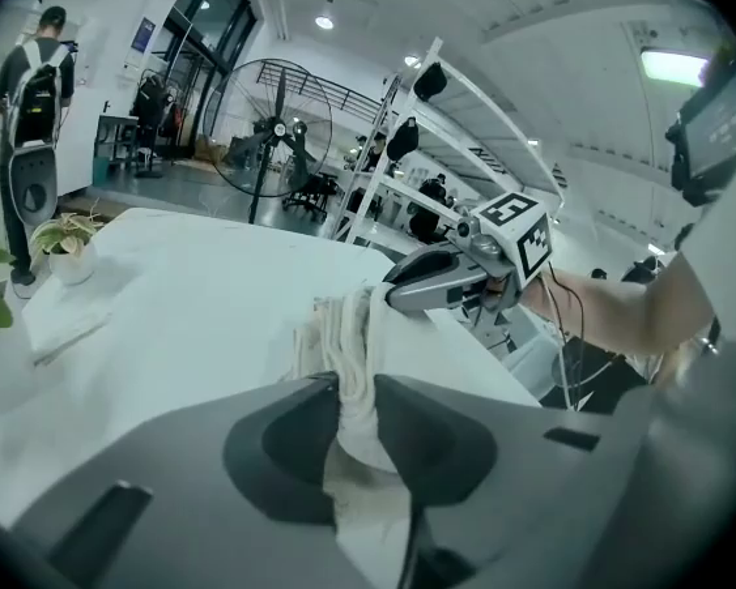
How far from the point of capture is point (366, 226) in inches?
57.02

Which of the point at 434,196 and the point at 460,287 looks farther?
the point at 434,196

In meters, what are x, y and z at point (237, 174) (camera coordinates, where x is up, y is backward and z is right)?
(0.653, -0.833, -0.708)

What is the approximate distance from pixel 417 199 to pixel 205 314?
4.265 feet

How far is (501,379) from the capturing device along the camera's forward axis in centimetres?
31.8

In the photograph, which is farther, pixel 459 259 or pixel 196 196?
pixel 196 196

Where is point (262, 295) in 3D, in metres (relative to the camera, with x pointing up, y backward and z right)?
(-0.003, -0.242, -0.141)

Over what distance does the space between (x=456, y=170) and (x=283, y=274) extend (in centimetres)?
194.7

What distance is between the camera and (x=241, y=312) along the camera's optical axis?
0.203m

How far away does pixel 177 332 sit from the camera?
0.461 ft

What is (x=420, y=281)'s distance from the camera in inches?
7.85

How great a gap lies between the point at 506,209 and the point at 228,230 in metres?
0.472

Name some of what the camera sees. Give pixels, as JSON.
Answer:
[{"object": "towel", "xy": [348, 342]}]

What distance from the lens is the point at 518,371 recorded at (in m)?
1.189

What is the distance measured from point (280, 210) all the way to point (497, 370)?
8.386 ft

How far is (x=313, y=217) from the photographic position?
2.366 m

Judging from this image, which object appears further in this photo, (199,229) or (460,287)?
(199,229)

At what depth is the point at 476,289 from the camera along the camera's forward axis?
20.0 centimetres
